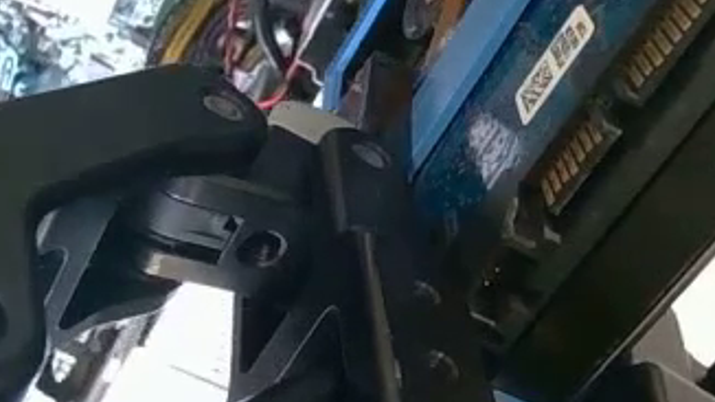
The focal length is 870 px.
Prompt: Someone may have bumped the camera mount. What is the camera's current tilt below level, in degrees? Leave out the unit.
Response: 56

